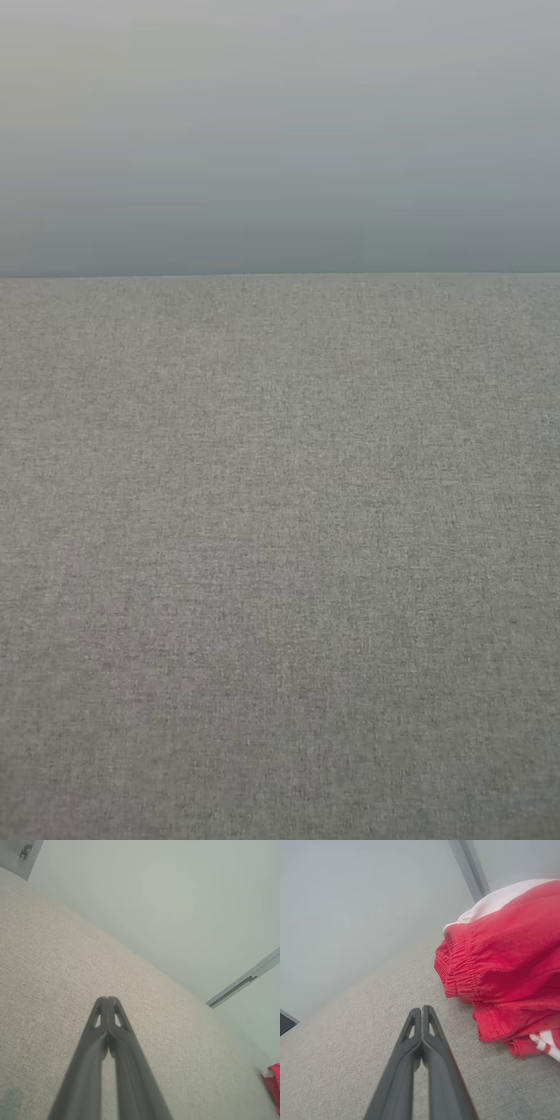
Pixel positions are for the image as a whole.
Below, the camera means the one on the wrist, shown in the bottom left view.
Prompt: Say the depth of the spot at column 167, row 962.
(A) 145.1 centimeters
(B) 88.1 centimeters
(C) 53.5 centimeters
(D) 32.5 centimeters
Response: B

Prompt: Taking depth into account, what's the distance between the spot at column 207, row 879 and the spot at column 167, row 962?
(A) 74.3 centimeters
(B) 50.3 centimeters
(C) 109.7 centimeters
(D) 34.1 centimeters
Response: D

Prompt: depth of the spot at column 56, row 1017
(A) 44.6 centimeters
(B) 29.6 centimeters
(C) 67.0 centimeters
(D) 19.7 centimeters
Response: D

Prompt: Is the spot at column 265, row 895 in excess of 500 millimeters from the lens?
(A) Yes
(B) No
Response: A

